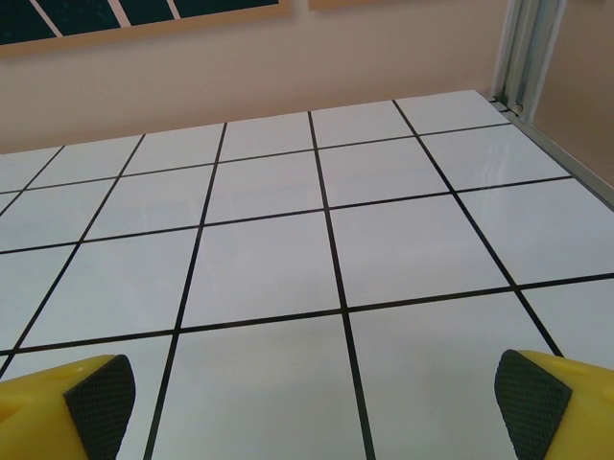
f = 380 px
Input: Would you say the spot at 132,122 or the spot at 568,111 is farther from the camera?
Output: the spot at 132,122
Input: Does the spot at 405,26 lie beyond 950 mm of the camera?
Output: no
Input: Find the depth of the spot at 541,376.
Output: 76 mm
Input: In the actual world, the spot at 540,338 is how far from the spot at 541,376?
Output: 141 mm
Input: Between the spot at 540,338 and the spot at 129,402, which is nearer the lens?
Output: the spot at 129,402
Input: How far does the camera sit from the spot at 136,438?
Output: 178 mm
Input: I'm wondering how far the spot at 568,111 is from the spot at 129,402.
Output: 436 mm
